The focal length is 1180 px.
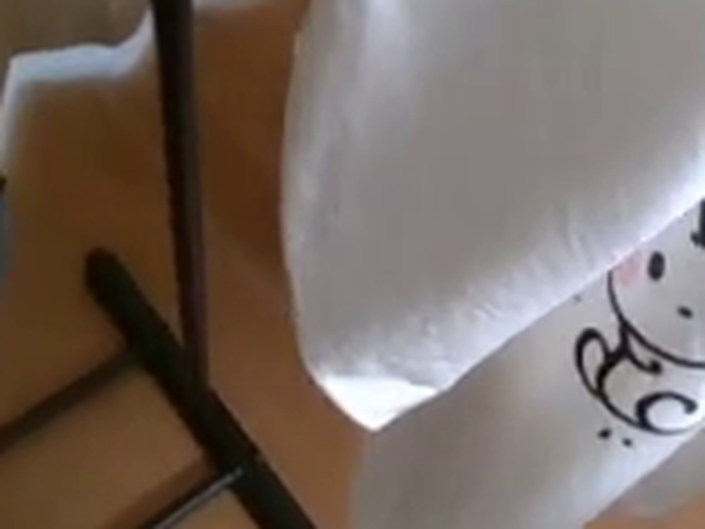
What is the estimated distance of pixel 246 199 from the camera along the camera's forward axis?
134.6cm

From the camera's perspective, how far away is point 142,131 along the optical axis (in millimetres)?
1373

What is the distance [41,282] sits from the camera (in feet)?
4.184

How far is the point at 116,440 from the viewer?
1.207 m

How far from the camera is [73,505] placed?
1173 millimetres

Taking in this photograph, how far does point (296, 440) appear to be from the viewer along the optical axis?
121.7cm

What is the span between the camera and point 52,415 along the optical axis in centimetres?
121.1

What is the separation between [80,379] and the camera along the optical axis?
1230 millimetres
